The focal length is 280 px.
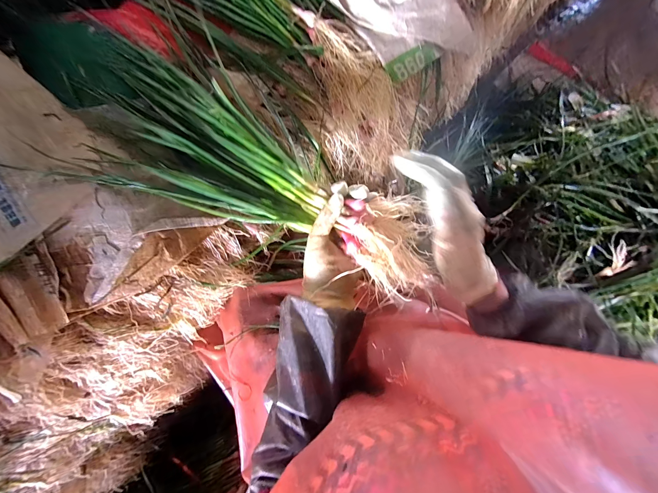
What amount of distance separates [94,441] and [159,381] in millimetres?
160

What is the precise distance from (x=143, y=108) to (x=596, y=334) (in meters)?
0.615

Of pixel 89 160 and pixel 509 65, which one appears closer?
pixel 89 160

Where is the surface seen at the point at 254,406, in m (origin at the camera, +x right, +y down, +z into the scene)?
(-0.109, 0.234, 0.404)

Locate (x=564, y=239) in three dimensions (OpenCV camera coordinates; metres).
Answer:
(0.498, -0.015, 0.585)

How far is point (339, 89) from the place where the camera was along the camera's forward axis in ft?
1.393

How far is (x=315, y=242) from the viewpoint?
0.305 m

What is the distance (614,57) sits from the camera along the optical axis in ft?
3.178

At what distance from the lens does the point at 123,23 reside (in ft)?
1.445

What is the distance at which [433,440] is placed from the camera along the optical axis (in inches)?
7.44

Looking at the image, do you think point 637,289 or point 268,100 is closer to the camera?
point 268,100

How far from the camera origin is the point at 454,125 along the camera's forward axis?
74.9cm

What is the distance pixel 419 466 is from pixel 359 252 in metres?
0.185

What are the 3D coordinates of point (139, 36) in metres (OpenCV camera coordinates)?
(-0.295, -0.328, 0.432)

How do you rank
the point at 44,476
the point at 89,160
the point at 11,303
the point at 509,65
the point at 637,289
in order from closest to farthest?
the point at 11,303 < the point at 89,160 < the point at 44,476 < the point at 637,289 < the point at 509,65

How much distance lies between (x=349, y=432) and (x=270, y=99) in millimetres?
436

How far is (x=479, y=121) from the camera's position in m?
0.761

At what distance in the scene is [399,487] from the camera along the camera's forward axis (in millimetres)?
166

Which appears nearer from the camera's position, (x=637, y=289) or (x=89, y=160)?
(x=89, y=160)

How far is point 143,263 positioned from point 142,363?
155mm

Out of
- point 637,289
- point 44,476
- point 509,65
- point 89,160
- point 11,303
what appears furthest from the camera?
point 509,65

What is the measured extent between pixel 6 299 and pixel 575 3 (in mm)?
1755

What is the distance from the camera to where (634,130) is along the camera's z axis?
1.970 feet
